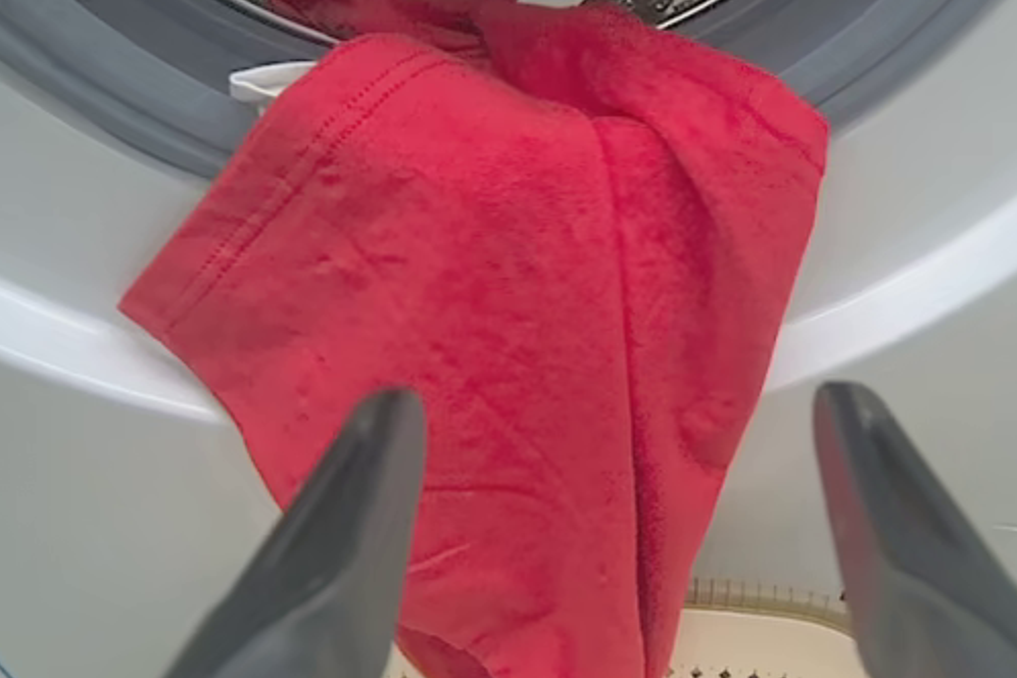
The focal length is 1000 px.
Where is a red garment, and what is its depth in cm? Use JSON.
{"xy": [497, 231], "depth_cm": 22.7}
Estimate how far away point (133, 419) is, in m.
0.285
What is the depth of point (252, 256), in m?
0.254
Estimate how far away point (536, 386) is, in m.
0.230
